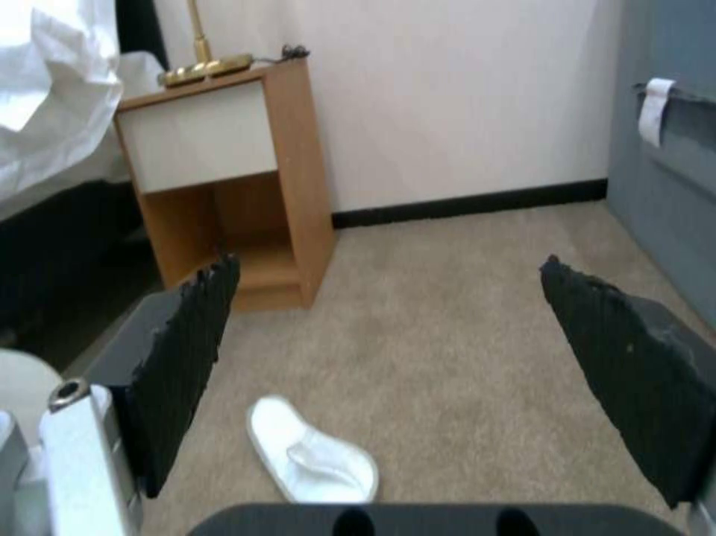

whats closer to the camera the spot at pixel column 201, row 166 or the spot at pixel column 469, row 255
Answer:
spot at pixel column 201, row 166
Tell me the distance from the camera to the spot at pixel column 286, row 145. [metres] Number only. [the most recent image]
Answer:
0.861
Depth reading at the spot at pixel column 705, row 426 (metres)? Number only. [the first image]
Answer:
0.068
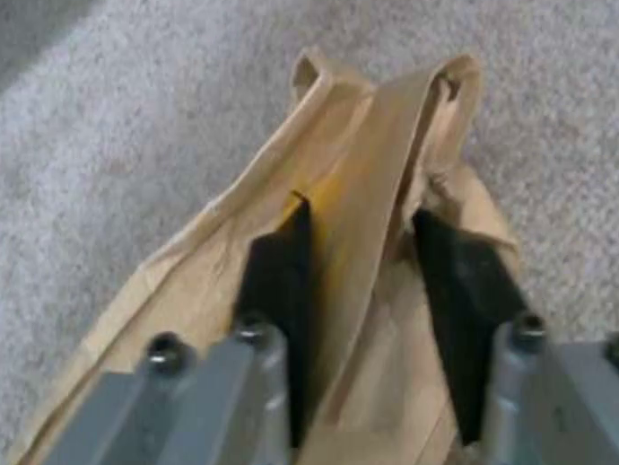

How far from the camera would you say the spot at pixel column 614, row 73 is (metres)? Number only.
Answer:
0.154
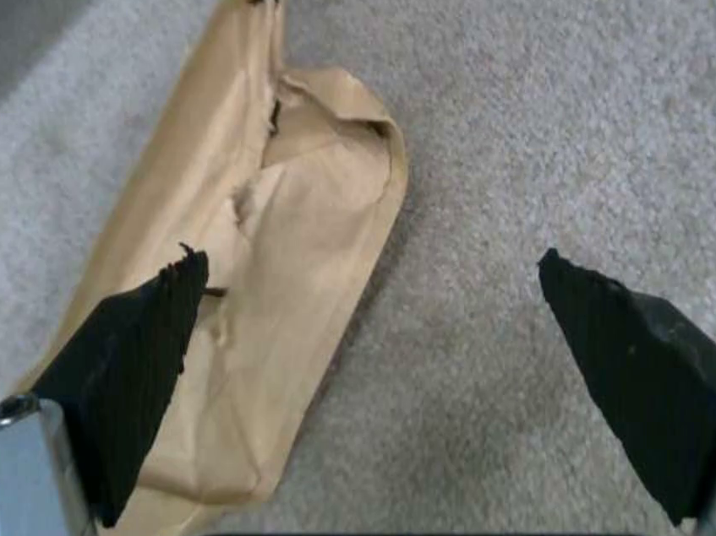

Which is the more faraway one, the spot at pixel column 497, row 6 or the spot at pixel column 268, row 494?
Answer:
spot at pixel column 497, row 6
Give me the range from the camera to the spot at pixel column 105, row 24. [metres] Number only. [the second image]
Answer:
0.257
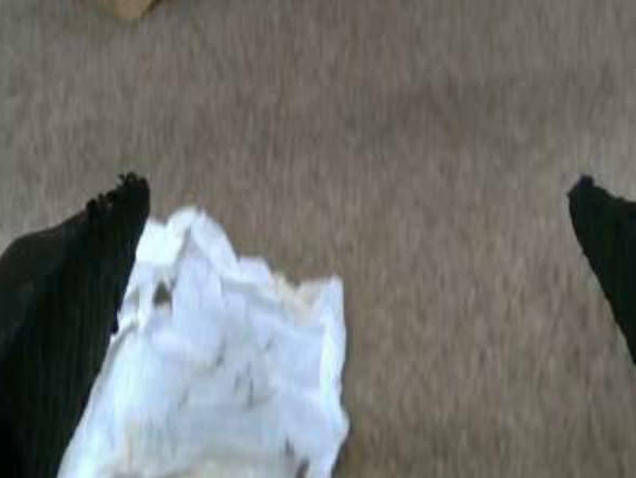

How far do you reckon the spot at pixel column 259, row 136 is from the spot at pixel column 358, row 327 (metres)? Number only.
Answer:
0.064
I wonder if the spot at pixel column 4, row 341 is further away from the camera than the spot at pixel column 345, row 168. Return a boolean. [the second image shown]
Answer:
True
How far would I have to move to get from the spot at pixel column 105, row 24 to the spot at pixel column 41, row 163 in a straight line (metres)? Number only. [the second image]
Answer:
0.071
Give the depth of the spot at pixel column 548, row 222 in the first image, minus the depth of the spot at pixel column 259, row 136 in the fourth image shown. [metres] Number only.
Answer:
0.871
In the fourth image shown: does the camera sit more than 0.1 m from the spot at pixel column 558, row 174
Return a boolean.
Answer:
True
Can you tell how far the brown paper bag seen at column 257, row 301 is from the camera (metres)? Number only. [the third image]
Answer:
0.153
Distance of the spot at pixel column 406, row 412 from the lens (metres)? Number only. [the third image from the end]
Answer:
0.125
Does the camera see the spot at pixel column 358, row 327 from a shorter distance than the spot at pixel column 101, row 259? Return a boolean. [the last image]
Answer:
False
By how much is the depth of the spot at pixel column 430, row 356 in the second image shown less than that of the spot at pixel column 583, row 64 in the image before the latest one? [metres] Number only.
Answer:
0.057
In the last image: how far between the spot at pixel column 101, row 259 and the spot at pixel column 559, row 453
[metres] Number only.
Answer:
0.124
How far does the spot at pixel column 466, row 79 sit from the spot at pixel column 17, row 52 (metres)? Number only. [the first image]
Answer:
1.026
